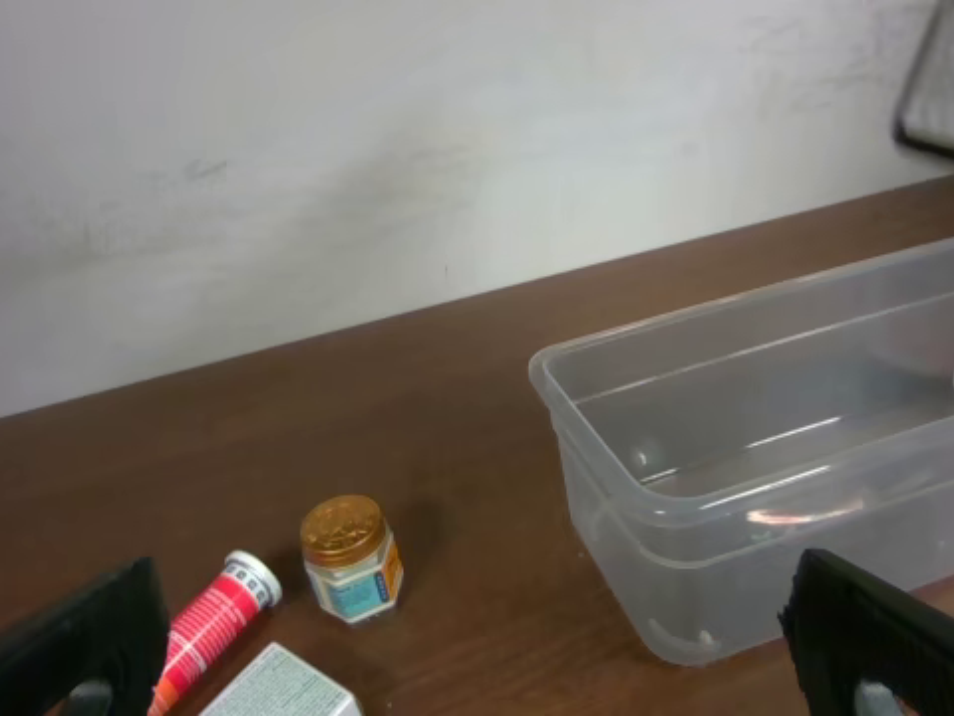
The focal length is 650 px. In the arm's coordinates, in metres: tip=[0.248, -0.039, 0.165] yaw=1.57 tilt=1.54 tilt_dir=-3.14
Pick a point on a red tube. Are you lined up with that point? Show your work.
Red tube: at (245, 589)
Spot straight below the gripper: below the image
Offset right in the image ~ -0.136 m
Offset up in the image ~ 0.152 m
Image right, in the arm's axes = (cos(yaw), sin(yaw)) = (cos(1.57), sin(1.57)) = (0.001, 1.000)
Image up, in the arm's axes = (-sin(yaw), cos(yaw)) = (-1.000, 0.001)
Move = offset right * image right + offset up * image up = -0.136 * (0.001, 1.000) + 0.152 * (-1.000, 0.001) = (-0.152, -0.136) m
Goal = tip + move = (0.248, -0.039) + (-0.152, -0.136) = (0.096, -0.175) m
Distance to move = sqrt((-0.152)**2 + (-0.136)**2) = 0.204 m
Lined up (within 0.02 m)? 0.204 >= 0.02, so no
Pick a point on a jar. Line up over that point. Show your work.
Jar: at (346, 536)
Spot straight below the gripper: below the image
Offset right in the image ~ -0.080 m
Offset up in the image ~ 0.154 m
Image right, in the arm's axes = (cos(yaw), sin(yaw)) = (cos(1.57), sin(1.57)) = (0.001, 1.000)
Image up, in the arm's axes = (-sin(yaw), cos(yaw)) = (-1.000, 0.001)
Move = offset right * image right + offset up * image up = -0.080 * (0.001, 1.000) + 0.154 * (-1.000, 0.001) = (-0.154, -0.080) m
Goal = tip + move = (0.248, -0.039) + (-0.154, -0.080) = (0.094, -0.119) m
Distance to move = sqrt((-0.154)**2 + (-0.080)**2) = 0.174 m
Lined up before moving (within 0.02 m)? 0.174 >= 0.02, so no
